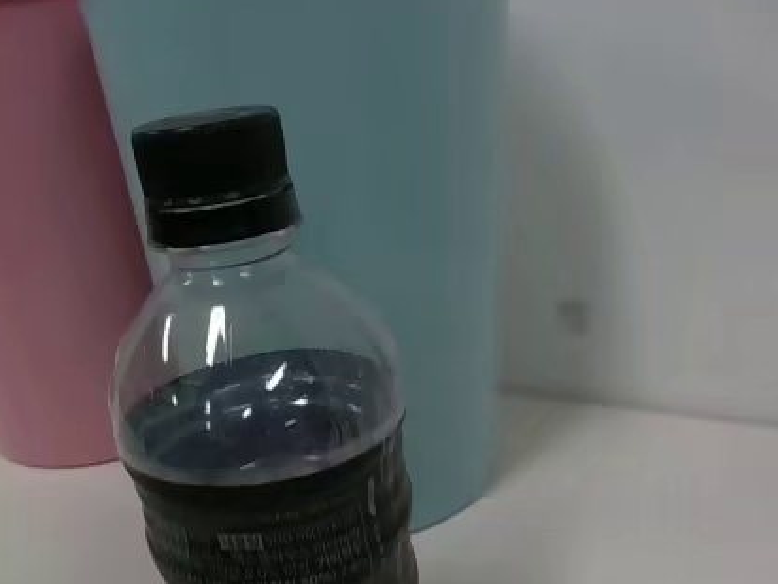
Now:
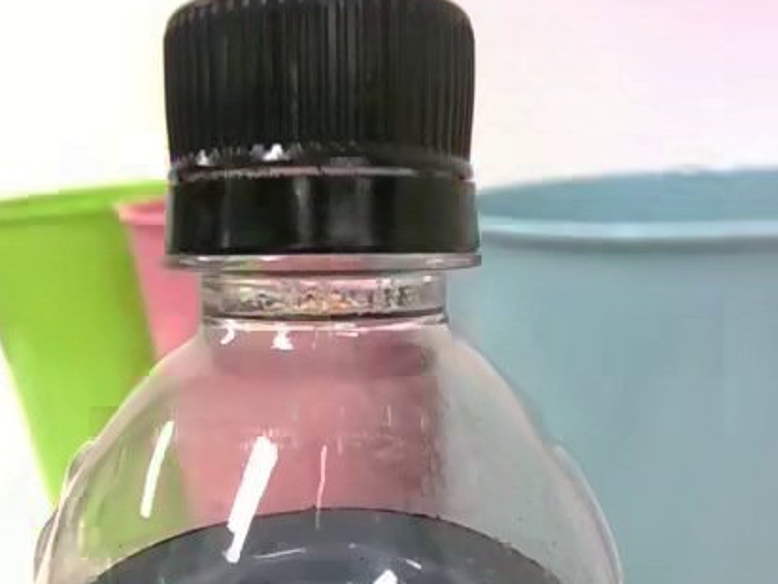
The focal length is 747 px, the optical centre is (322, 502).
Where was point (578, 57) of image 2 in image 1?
out of view
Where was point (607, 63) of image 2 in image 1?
out of view
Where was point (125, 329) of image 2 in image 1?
out of view
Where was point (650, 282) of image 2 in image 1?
out of view
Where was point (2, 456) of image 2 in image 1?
out of view
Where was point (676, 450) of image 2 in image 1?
hidden
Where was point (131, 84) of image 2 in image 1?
out of view
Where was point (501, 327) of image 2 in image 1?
[116, 58]
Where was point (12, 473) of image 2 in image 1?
out of view
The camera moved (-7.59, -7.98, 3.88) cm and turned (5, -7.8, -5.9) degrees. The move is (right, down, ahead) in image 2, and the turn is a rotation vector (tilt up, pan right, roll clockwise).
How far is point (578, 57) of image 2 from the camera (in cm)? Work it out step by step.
Match in image 1: out of view, so can't triangulate
Depth by eye ≈ 34.5 cm
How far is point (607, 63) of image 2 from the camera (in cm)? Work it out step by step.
Match in image 1: out of view, so can't triangulate
Depth by eye ≈ 33.9 cm
